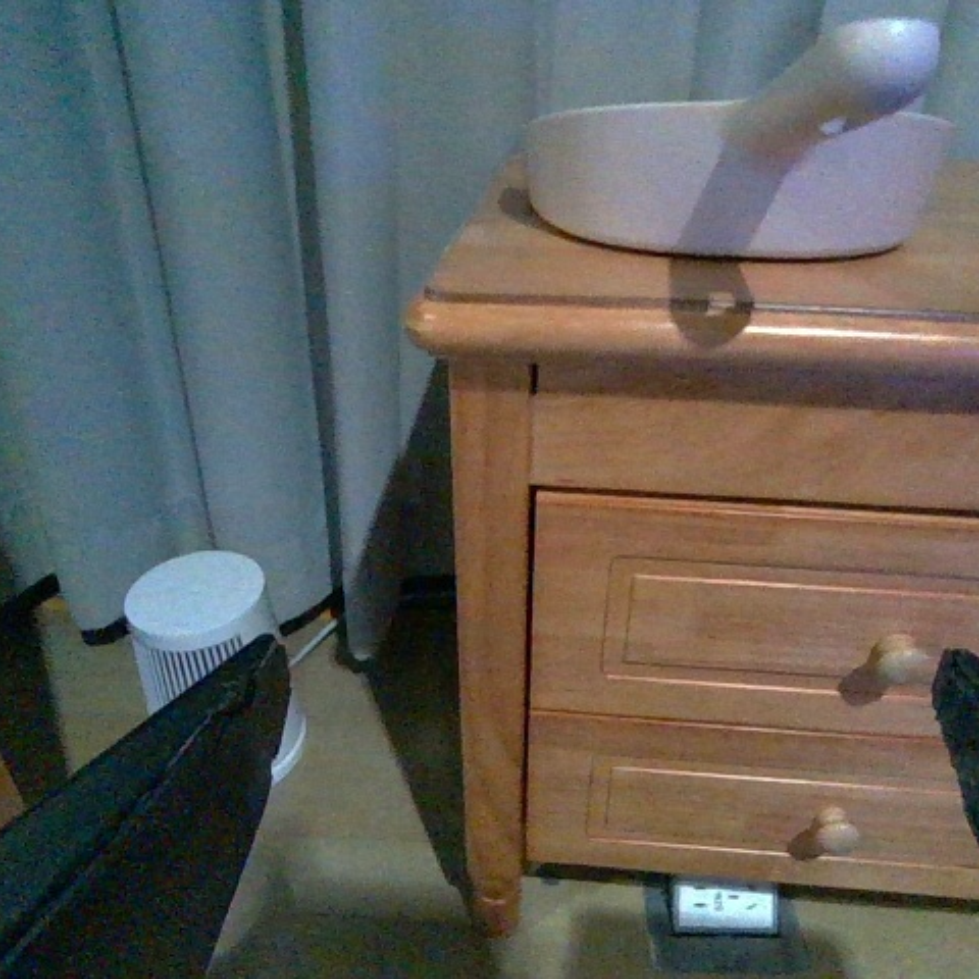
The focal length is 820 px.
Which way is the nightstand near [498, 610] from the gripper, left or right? For the nightstand near [498, 610], it's left.
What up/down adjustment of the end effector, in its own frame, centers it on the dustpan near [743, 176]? The dustpan near [743, 176] is 1.7 centimetres up.
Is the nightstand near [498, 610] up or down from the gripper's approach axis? For pointing at the nightstand near [498, 610], the required vertical shift in the gripper's own frame is down.
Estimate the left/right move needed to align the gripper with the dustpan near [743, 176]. 7.8 centimetres to the right to line up with the dustpan near [743, 176].
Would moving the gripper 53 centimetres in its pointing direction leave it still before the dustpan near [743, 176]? no
